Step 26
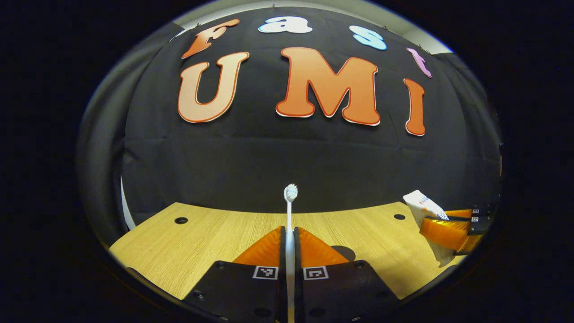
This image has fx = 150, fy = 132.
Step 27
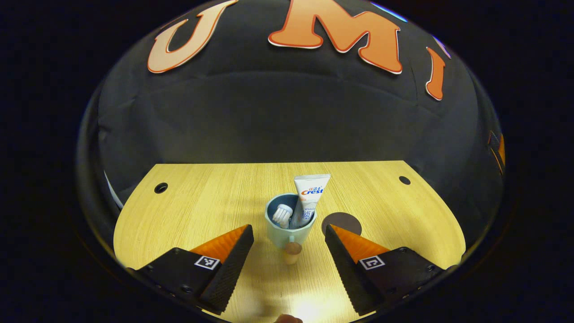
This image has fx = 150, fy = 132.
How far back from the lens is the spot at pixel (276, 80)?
282 mm.
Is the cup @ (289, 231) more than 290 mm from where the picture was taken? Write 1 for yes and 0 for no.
0
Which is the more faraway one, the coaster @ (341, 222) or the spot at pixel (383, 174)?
The spot at pixel (383, 174).
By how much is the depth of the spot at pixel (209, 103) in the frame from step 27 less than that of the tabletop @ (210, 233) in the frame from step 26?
64 mm.
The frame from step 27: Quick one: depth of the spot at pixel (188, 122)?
326 mm.
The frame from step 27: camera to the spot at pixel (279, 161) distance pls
470 mm.
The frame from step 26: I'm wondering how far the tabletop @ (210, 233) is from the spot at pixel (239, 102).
492 mm.
